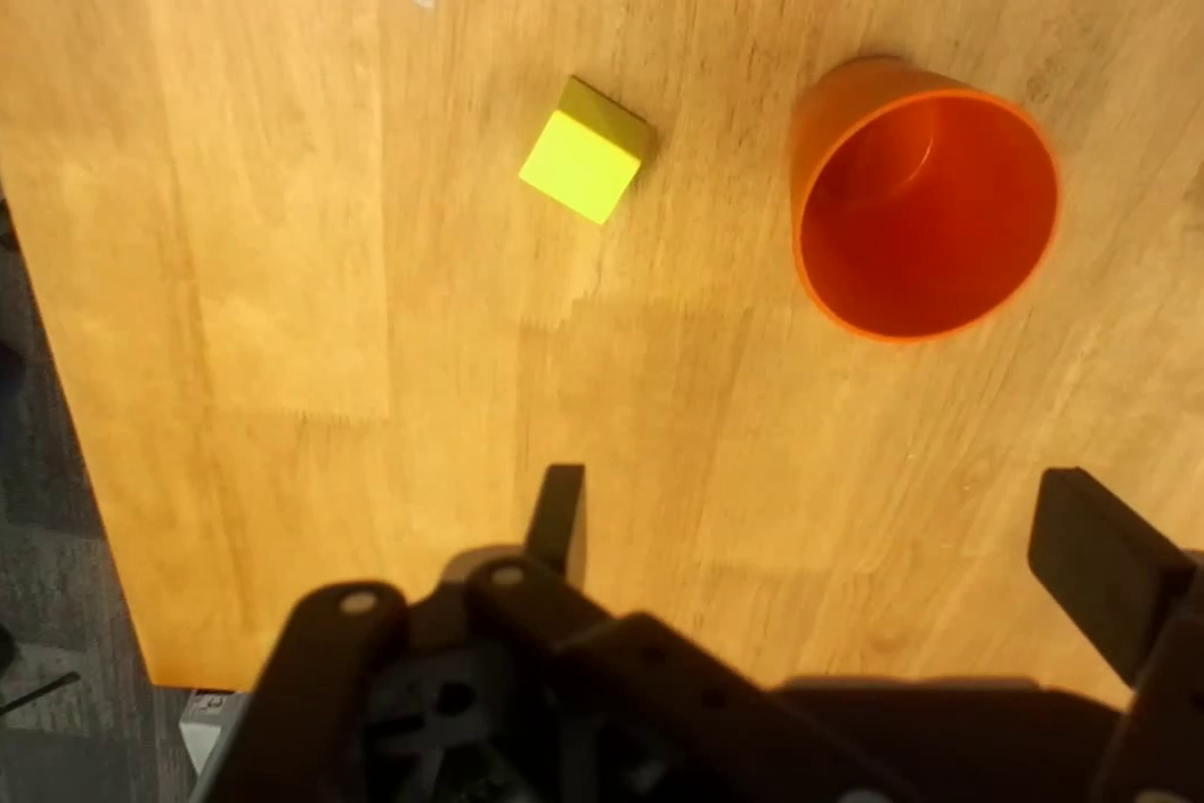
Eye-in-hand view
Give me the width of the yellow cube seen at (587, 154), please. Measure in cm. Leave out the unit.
3.4
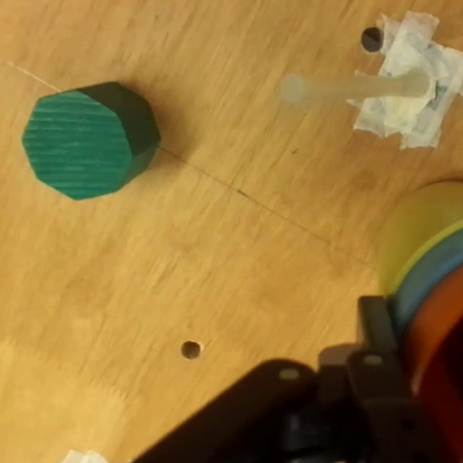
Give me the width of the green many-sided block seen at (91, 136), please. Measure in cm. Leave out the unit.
4.8
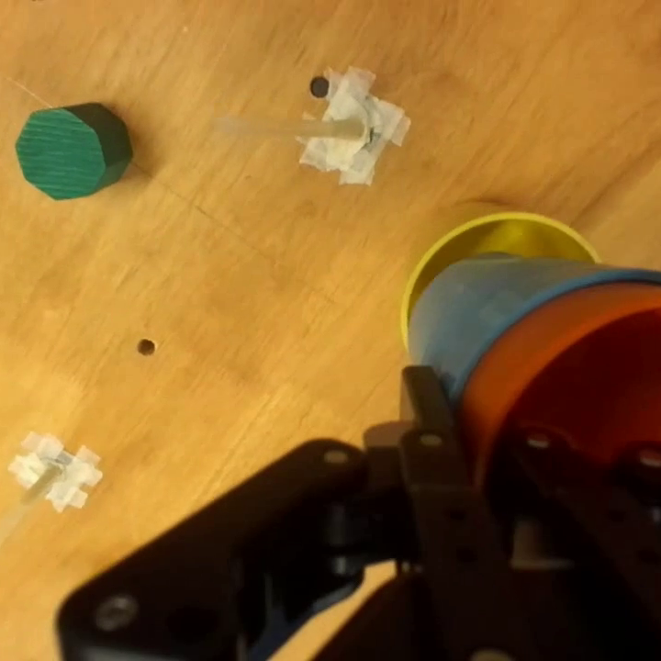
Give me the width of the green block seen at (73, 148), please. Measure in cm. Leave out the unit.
4.9
